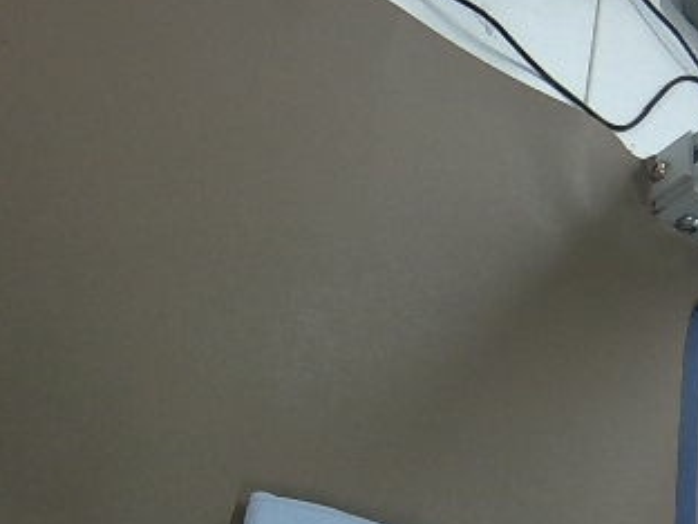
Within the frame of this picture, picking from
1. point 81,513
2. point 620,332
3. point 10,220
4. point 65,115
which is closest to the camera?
point 81,513

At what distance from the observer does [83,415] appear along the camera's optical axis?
10.74 inches

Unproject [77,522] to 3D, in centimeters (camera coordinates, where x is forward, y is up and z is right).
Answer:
(25.8, -6.6, -6.9)

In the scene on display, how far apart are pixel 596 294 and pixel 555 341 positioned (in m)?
0.034

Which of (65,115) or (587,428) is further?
(587,428)

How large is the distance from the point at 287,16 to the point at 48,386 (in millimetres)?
175

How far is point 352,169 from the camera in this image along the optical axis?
0.365 meters

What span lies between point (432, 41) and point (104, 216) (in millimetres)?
173

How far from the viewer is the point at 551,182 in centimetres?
41.8

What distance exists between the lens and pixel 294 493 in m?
0.294

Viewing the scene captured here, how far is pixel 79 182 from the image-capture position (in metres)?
0.307

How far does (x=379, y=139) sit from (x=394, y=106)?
2.0cm

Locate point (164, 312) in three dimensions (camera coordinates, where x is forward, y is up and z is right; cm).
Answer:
(30.0, -1.5, -5.3)

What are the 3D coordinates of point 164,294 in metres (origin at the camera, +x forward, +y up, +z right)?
(0.303, -0.010, -0.054)

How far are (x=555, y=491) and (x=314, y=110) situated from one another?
0.155 meters

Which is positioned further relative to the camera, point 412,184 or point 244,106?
point 412,184

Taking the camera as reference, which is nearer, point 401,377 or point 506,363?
point 401,377

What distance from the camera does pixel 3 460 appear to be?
0.256 m

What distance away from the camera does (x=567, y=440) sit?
0.358 m

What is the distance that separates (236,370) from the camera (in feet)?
0.995

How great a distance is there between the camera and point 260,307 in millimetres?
318

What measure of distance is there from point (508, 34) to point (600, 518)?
0.365 m

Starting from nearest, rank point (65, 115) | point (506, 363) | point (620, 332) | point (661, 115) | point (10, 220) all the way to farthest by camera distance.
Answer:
point (10, 220) → point (65, 115) → point (506, 363) → point (620, 332) → point (661, 115)
